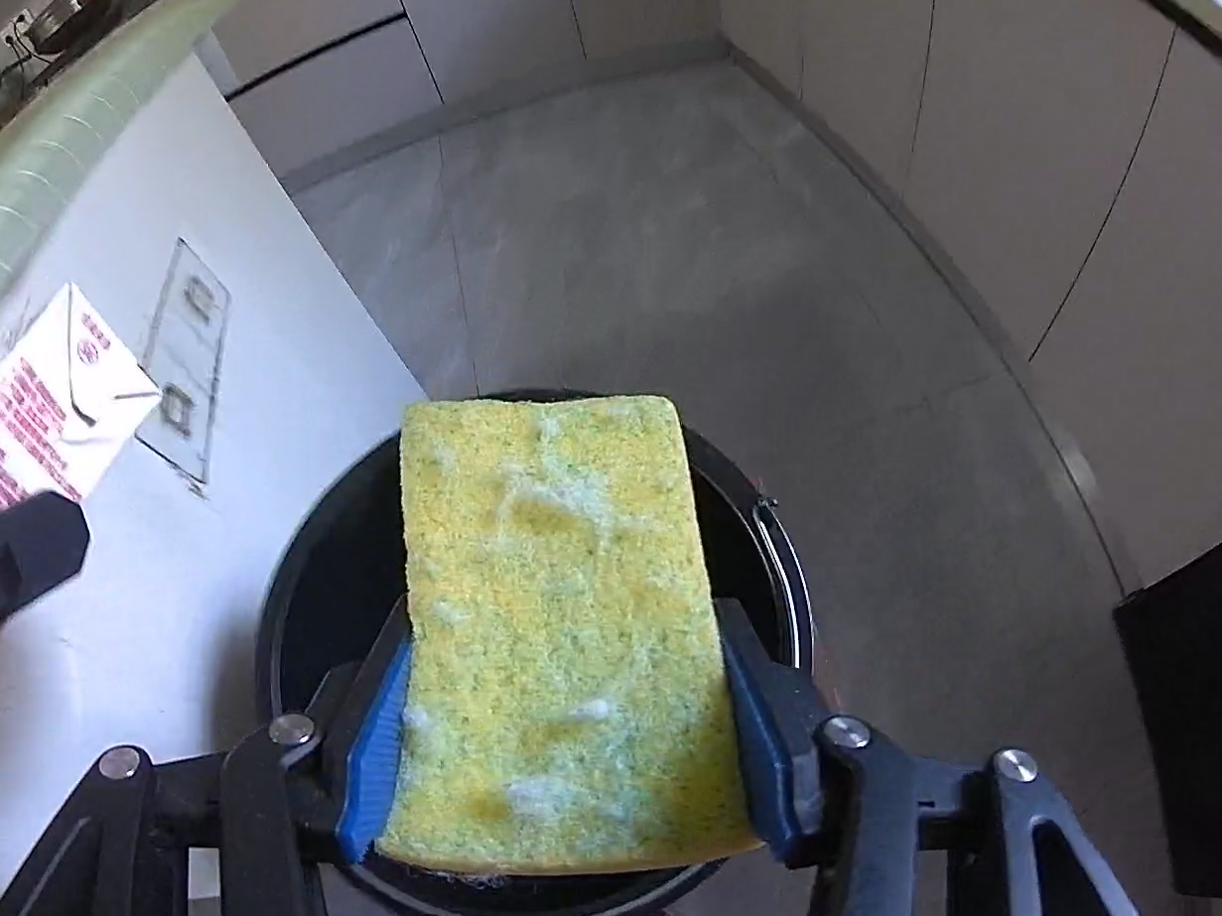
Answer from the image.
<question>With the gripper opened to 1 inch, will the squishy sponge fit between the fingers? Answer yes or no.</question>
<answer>No.</answer>
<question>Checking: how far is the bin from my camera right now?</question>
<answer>8.7 inches.</answer>
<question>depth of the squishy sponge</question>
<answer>4.1 inches.</answer>
